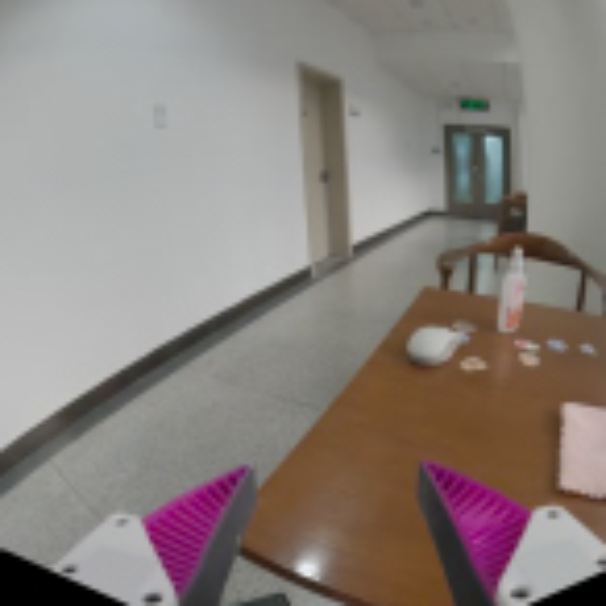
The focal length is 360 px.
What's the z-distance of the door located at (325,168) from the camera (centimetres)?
393.3 centimeters

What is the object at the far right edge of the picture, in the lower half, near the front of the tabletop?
It is a pale pink, flat piece of material that resembles a cloth.

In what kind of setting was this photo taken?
An indoor corridor

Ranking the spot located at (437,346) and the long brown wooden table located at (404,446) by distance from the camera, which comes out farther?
the spot located at (437,346)

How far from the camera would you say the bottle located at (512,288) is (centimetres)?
53.6 centimeters

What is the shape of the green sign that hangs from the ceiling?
Rectangular

